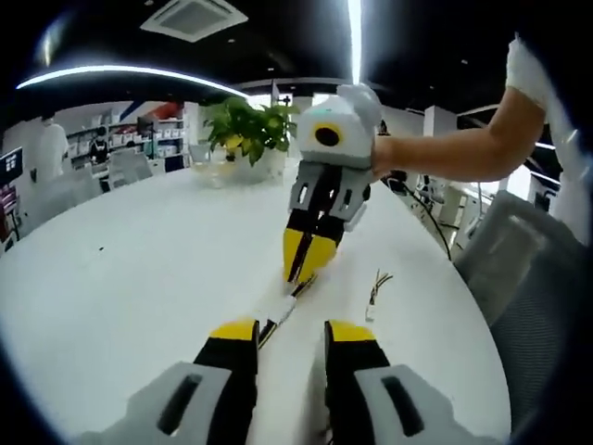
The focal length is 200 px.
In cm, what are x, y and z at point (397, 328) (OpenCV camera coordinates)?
(10.4, 9.8, 15.7)

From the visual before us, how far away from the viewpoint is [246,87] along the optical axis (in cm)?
473.0

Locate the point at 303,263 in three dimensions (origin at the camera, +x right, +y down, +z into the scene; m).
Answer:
(0.009, 0.032, 0.187)

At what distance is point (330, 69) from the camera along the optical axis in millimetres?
3393

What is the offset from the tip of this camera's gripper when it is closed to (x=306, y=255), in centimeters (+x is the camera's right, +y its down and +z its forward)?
(1.5, -2.7, 6.1)

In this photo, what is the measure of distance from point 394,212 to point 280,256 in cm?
38.7

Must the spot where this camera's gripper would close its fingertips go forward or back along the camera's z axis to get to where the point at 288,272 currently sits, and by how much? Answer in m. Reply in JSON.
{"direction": "forward", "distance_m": 0.061}

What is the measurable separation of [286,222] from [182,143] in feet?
20.759

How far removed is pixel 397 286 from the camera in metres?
0.216

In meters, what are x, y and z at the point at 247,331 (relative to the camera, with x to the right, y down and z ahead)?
(-0.025, 0.055, 0.094)

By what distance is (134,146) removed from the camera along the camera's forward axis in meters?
3.109

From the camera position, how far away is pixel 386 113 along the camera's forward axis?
4392 millimetres

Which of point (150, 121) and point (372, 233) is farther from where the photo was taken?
point (150, 121)

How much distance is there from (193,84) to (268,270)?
6197 millimetres

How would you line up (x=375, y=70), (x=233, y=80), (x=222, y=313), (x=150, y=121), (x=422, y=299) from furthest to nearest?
(x=233, y=80) → (x=375, y=70) → (x=150, y=121) → (x=422, y=299) → (x=222, y=313)

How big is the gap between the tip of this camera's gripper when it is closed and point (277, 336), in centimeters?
5.0

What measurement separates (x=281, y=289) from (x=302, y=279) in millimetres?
39

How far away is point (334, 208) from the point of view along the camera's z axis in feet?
0.631

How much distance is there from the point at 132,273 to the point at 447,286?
442 mm

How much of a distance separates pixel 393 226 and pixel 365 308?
10.82 inches

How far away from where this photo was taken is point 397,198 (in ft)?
2.173

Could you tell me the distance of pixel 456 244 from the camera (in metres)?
2.190

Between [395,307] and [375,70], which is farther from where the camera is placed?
[375,70]

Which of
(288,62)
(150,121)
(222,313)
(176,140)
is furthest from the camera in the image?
(176,140)

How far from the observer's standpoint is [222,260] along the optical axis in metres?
0.247

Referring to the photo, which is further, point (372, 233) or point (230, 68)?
point (230, 68)

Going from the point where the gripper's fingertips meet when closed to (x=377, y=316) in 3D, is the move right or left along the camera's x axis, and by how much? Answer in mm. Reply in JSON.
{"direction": "right", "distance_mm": 89}
